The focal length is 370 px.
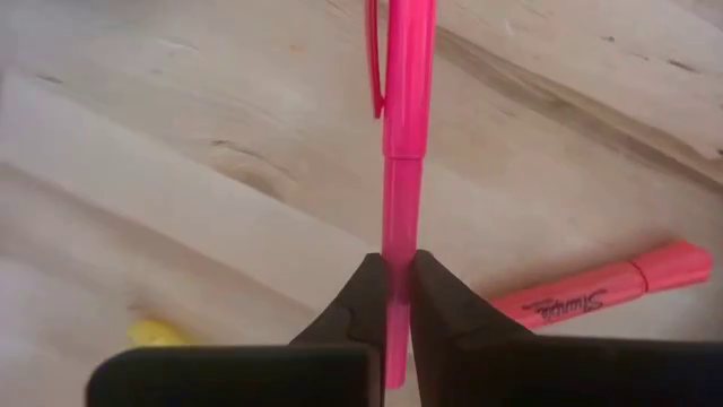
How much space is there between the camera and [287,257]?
0.18 m

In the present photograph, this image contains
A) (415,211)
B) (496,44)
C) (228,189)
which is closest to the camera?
(415,211)

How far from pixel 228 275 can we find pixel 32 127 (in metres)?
0.11

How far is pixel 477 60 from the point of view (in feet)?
0.48

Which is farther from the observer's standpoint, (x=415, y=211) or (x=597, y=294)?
(x=597, y=294)

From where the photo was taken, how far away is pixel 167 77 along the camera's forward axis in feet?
0.51

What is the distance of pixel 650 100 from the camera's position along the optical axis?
14.9 centimetres

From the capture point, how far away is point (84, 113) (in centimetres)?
16.0

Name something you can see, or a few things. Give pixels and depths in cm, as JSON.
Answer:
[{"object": "pink marker", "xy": [403, 137], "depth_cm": 9.2}]

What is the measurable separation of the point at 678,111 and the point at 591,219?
0.179 feet

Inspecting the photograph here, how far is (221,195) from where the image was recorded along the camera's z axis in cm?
16.9

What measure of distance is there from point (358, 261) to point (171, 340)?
0.11m

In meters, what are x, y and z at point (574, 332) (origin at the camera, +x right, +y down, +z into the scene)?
(0.110, 0.064, 0.183)

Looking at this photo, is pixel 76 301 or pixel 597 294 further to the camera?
pixel 76 301

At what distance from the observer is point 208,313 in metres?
0.19

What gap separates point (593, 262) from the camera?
0.17 metres

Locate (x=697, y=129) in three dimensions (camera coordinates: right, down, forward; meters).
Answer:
(0.142, -0.032, 0.151)

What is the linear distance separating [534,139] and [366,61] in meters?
0.08
